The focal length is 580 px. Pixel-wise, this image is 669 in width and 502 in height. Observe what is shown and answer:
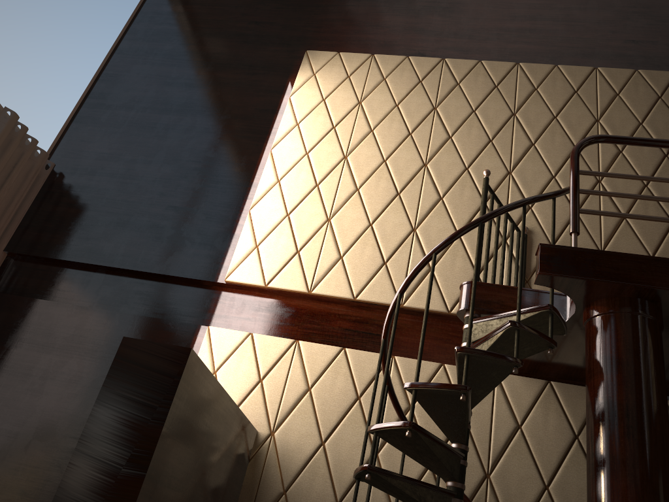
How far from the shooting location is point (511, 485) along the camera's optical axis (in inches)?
120

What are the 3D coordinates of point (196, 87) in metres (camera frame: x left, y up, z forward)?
(1.20, 1.42, 5.03)

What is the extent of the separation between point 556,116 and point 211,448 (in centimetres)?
345

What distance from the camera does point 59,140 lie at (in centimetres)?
485

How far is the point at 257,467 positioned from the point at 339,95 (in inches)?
116

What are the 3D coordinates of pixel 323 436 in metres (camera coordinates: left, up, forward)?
(0.06, -1.05, 3.29)

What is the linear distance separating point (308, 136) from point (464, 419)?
2725 mm

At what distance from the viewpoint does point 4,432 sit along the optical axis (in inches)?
139

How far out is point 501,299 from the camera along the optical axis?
9.65 feet

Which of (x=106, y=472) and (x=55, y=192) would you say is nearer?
(x=106, y=472)

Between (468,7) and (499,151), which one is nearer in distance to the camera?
(499,151)

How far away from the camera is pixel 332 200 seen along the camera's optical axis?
4.18 metres

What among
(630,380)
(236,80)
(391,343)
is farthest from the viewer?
(236,80)

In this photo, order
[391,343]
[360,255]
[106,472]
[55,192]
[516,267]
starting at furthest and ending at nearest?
[55,192] → [360,255] → [516,267] → [391,343] → [106,472]

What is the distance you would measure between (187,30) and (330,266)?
3035 mm

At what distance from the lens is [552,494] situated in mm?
3010

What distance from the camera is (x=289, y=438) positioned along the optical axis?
3.30 metres

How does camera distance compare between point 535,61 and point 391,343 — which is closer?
point 391,343

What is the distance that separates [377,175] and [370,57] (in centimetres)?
131

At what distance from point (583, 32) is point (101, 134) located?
4147mm

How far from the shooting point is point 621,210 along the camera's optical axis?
3.89 m

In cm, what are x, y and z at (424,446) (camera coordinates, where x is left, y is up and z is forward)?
(-38, -82, 243)

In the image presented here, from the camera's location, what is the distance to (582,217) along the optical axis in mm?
3891
